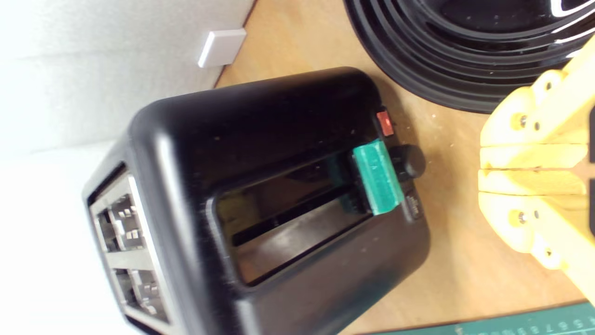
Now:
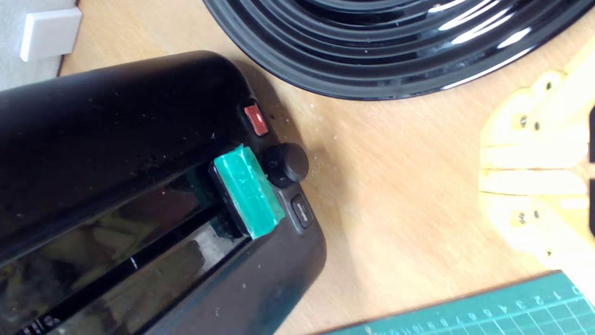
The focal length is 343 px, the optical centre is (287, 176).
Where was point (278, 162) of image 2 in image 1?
[400, 158]
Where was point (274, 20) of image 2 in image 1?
[412, 45]
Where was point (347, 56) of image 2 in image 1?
[473, 76]
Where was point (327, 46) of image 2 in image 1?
[456, 67]
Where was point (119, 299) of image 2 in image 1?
[284, 229]
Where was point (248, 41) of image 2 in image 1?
[387, 61]
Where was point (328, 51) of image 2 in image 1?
[456, 71]
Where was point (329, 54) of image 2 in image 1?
[457, 73]
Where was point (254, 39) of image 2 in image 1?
[392, 59]
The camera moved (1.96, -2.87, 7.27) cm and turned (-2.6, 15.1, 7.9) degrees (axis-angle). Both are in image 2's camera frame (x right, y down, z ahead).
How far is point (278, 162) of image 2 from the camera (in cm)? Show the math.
Match in image 1: (400, 158)
Lens distortion: small
Corrected for the turn = (400, 158) rotated by (2.6, -15.1, -7.9) degrees = (302, 135)
Parallax in y = 135 − 162 = -27 px
Pixels from centre = 135 − 176 = -41 px
Depth = (focal length × move down − pixels from centre × move ahead) / parallax = (343 × (-2.87) − (-41) × 7.27) / (-27) = (-984.41 − (-298.07)) / (-27) = -686.34 / (-27) = 25.4 cm
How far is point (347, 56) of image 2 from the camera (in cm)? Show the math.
Match in image 1: (473, 76)
Lens distortion: small
Corrected for the turn = (473, 76) rotated by (2.6, -15.1, -7.9) degrees = (356, 52)
Parallax in x = 356 − 347 = 9 px, too small to triangulate
Depth ≈ 24.6 cm
